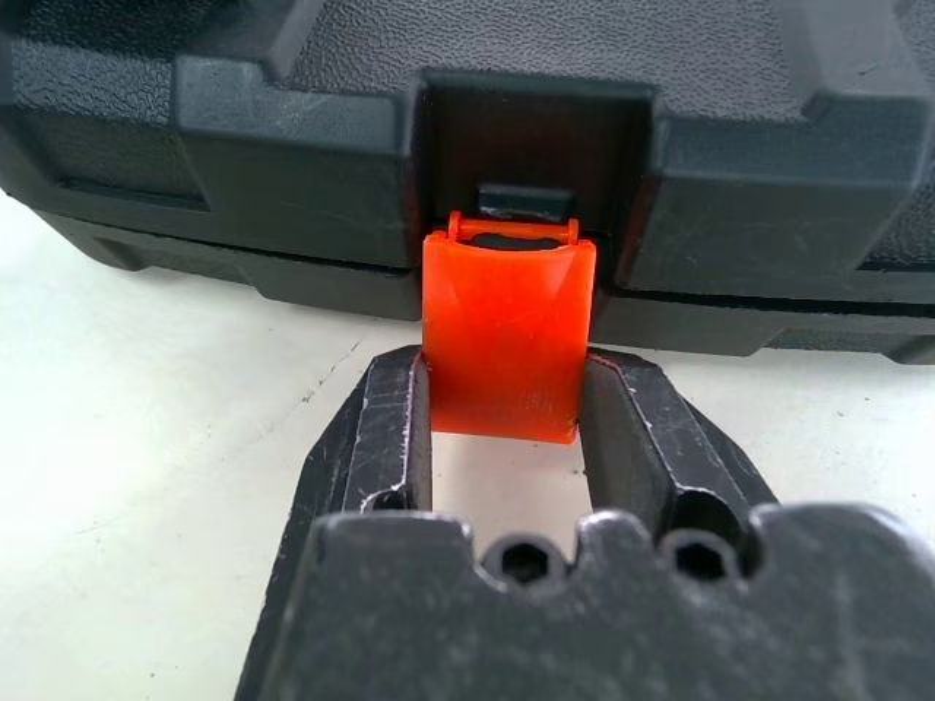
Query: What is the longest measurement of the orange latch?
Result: I'd put the orange latch at 3.6cm.
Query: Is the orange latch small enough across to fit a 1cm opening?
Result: Nope.
